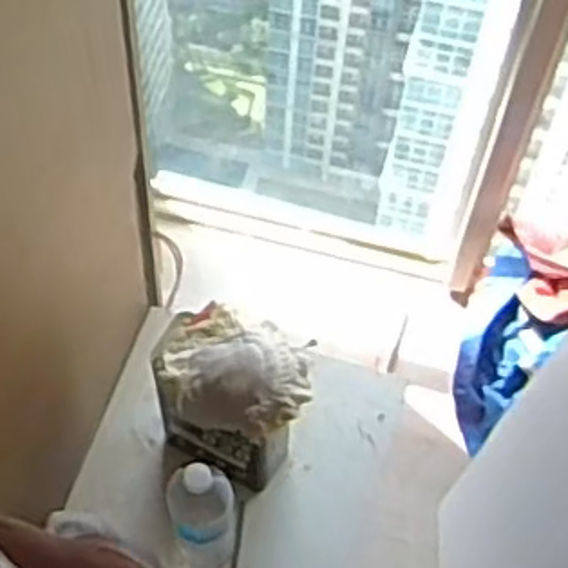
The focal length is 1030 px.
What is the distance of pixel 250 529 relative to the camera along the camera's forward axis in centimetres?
134.5

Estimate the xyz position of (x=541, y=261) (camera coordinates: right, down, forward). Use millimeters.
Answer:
(484, -39, 2019)

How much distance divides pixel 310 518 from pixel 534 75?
38.35 inches

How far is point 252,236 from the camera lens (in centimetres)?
248.3

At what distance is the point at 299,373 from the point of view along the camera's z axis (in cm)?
120.2

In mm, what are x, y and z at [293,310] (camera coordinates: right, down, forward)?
(21, 67, 2521)

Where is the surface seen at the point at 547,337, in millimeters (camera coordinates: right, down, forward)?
(484, 103, 1967)

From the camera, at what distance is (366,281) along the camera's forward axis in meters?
2.48

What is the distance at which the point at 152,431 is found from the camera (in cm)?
142.2

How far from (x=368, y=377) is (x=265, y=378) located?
0.29 m

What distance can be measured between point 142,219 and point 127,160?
12.9 cm

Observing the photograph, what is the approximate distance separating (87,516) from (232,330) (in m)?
0.31

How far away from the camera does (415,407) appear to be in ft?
7.10

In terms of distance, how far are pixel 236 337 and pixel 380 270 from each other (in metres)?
1.27

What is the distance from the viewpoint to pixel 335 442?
1.41m

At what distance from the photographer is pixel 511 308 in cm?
203.0

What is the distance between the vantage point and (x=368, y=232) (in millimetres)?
2541
